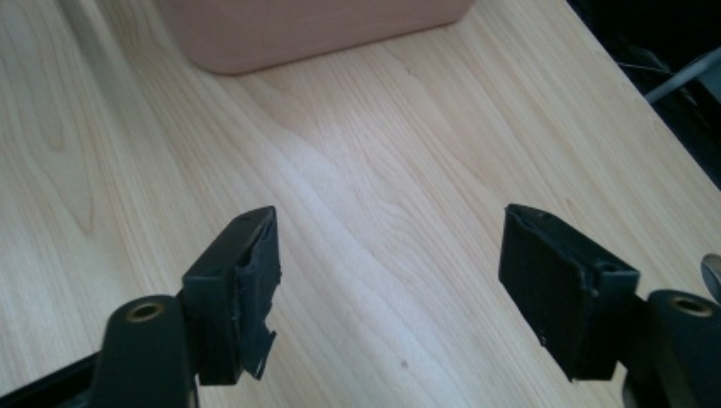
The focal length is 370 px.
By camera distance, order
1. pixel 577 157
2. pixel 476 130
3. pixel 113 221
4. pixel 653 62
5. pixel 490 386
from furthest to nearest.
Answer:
pixel 653 62 → pixel 577 157 → pixel 476 130 → pixel 490 386 → pixel 113 221

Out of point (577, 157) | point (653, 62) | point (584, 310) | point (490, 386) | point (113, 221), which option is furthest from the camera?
point (653, 62)

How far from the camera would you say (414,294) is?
217mm

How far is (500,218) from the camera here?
259mm

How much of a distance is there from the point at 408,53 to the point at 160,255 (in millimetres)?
229

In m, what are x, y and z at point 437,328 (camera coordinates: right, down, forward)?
(0.045, 0.073, 0.214)

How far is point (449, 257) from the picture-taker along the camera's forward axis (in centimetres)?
23.5

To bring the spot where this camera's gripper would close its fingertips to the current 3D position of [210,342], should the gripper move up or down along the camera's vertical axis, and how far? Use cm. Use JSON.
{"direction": "down", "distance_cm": 1.9}

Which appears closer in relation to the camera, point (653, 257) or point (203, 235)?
point (203, 235)

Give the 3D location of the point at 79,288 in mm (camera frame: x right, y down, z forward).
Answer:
(-130, 39, 169)

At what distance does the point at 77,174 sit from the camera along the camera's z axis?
18.7 centimetres

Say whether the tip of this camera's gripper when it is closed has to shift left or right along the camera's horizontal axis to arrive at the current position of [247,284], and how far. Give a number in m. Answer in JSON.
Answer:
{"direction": "left", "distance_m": 0.031}

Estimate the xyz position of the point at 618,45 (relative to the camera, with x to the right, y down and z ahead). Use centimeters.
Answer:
(114.9, -70.6, 163.1)

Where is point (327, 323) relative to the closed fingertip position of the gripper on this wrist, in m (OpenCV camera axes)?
(-0.026, 0.057, 0.084)

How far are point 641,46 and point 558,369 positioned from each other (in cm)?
198.9

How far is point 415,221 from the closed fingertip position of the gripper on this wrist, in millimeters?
128

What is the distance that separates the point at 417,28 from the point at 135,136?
0.726 feet

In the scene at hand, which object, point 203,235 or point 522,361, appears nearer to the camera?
point 203,235

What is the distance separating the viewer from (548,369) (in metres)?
0.225

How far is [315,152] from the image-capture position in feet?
0.766

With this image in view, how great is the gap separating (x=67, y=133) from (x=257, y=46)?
113 mm

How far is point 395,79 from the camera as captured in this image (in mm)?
279

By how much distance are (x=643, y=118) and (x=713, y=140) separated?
1.761 metres

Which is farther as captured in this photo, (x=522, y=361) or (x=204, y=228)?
(x=522, y=361)

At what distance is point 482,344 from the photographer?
8.60 inches

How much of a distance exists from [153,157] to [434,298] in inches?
7.04

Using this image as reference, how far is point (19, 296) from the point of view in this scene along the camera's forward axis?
0.162m
